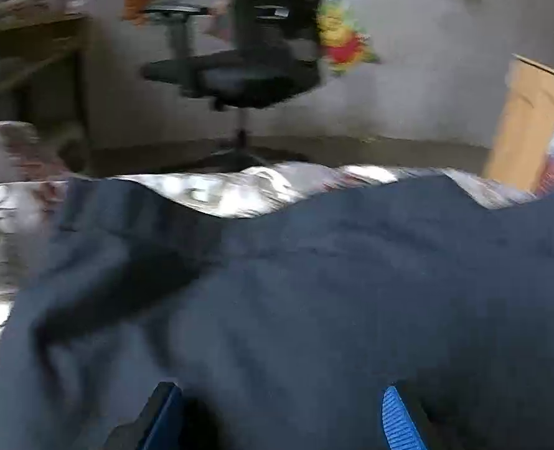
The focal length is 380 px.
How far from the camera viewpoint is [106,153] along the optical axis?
5.574ft

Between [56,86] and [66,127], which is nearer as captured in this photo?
[66,127]

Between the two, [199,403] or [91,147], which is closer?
[199,403]

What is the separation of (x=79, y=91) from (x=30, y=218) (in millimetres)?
1507

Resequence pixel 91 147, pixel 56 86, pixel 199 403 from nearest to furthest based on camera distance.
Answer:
pixel 199 403, pixel 56 86, pixel 91 147

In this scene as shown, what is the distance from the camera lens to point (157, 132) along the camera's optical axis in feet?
5.90

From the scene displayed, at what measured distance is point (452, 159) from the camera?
2.01 metres

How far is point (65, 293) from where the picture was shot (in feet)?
0.46

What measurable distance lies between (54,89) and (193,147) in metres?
0.76

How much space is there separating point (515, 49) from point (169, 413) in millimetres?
2714

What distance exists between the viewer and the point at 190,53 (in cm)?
93.0

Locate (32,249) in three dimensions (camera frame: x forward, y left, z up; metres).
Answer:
(0.328, 0.245, -0.015)

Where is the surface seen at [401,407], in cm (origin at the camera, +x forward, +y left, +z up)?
(9.7, -3.7, -5.2)

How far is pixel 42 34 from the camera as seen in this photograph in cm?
88.5

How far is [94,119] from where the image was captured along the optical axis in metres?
1.67

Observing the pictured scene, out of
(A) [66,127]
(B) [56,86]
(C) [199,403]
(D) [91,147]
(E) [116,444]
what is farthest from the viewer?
(D) [91,147]

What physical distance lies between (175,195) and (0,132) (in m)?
0.29

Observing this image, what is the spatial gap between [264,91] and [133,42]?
94.1 centimetres

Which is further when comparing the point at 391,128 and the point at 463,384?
the point at 391,128

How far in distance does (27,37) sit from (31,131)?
0.49m

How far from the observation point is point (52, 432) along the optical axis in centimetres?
9.9

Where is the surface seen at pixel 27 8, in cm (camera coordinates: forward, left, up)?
(99.6, 87.6, 82.9)

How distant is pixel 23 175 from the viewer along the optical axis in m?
0.43
